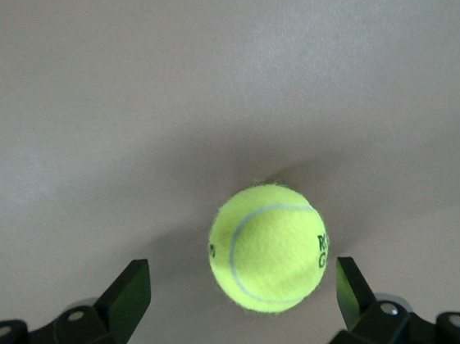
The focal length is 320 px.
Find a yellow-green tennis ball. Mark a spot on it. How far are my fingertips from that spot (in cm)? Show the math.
Where the fingertips would meet: at (243, 264), depth ≈ 16.4 cm
Yellow-green tennis ball: at (268, 237), depth ≈ 15.7 cm
Ahead = object depth − fingertip depth = 15.7 − 16.4 = -0.7 cm
Right of the fingertips ≈ 1.3 cm
Down from the fingertips ≈ -1.6 cm
Straight-line distance = √(ahead² + right² + down²) = √((-0.7)² + 1.3² + (-1.6)²) = 2.2 cm
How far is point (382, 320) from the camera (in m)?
0.099
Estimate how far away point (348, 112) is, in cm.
20.0
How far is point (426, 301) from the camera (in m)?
0.216
